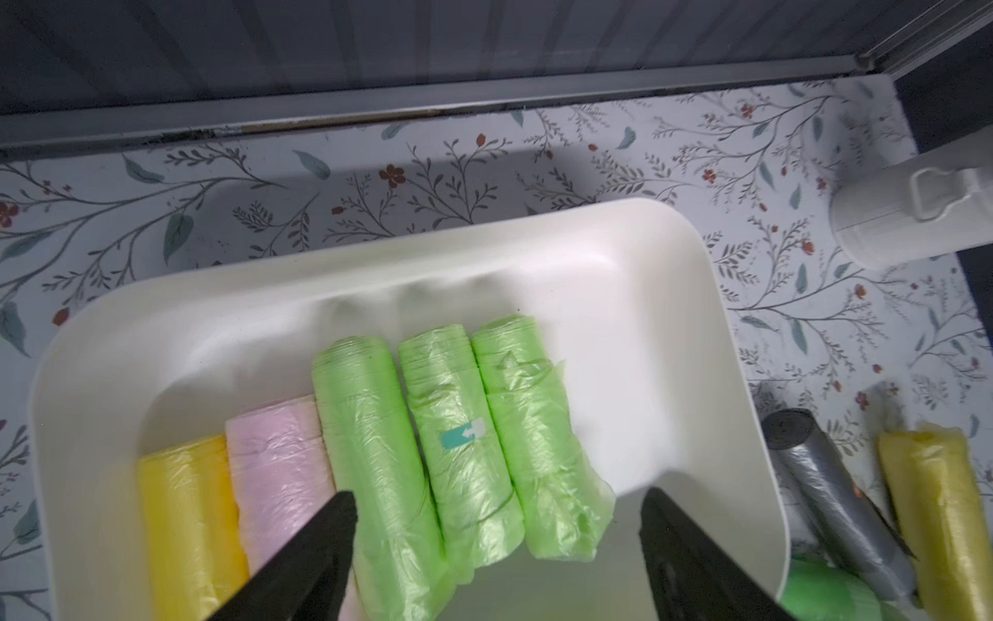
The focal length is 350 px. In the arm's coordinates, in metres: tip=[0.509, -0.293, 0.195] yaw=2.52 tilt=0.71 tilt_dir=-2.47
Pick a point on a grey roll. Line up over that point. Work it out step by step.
Grey roll: at (828, 484)
Where the gripper would land: (451, 445)
Error right in the image ≈ 0.299 m
Error up in the image ≈ -0.041 m
Image right, in the arm's axes = (cos(yaw), sin(yaw)) = (cos(2.52), sin(2.52)) = (-0.813, 0.582)
Image up, in the arm's axes = (-sin(yaw), cos(yaw)) = (-0.582, -0.813)
Move = error right × image right + error up × image up = 0.299 × (-0.813, 0.582) + (-0.041) × (-0.582, -0.813) = (-0.219, 0.207) m
New position = tip + move = (0.509, -0.293) + (-0.219, 0.207) = (0.290, -0.086) m
Length of the move = √((-0.219)² + 0.207²) = 0.301 m
Already lined up (within 0.02 m)? 0.301 ≥ 0.02, so no
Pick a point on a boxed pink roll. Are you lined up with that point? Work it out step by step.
Boxed pink roll: at (280, 462)
Where the gripper would land: (451, 445)
Error right in the image ≈ -0.091 m
Error up in the image ≈ -0.005 m
Image right, in the arm's axes = (cos(yaw), sin(yaw)) = (cos(2.52), sin(2.52)) = (-0.813, 0.582)
Image up, in the arm's axes = (-sin(yaw), cos(yaw)) = (-0.582, -0.813)
Move = error right × image right + error up × image up = -0.091 × (-0.813, 0.582) + (-0.005) × (-0.582, -0.813) = (0.077, -0.049) m
New position = tip + move = (0.509, -0.293) + (0.077, -0.049) = (0.586, -0.342) m
Length of the move = √(0.077² + (-0.049)²) = 0.091 m
Lined up (within 0.02 m)? 0.091 ≥ 0.02, so no
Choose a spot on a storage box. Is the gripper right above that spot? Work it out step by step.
Storage box: at (242, 322)
Where the gripper would land: (451, 445)
Error right in the image ≈ -0.132 m
Error up in the image ≈ 0.071 m
Image right, in the arm's axes = (cos(yaw), sin(yaw)) = (cos(2.52), sin(2.52)) = (-0.813, 0.582)
Image up, in the arm's axes = (-sin(yaw), cos(yaw)) = (-0.582, -0.813)
Move = error right × image right + error up × image up = -0.132 × (-0.813, 0.582) + 0.071 × (-0.582, -0.813) = (0.066, -0.135) m
New position = tip + move = (0.509, -0.293) + (0.066, -0.135) = (0.575, -0.428) m
Length of the move = √(0.066² + (-0.135)²) = 0.150 m
Lined up (within 0.02 m)? 0.150 ≥ 0.02, so no
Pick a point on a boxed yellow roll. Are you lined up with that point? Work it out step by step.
Boxed yellow roll: at (182, 511)
Where the gripper would land: (451, 445)
Error right in the image ≈ -0.135 m
Error up in the image ≈ -0.025 m
Image right, in the arm's axes = (cos(yaw), sin(yaw)) = (cos(2.52), sin(2.52)) = (-0.813, 0.582)
Image up, in the arm's axes = (-sin(yaw), cos(yaw)) = (-0.582, -0.813)
Move = error right × image right + error up × image up = -0.135 × (-0.813, 0.582) + (-0.025) × (-0.582, -0.813) = (0.124, -0.058) m
New position = tip + move = (0.509, -0.293) + (0.124, -0.058) = (0.633, -0.351) m
Length of the move = √(0.124² + (-0.058)²) = 0.137 m
Lined up (within 0.02 m)? 0.137 ≥ 0.02, so no
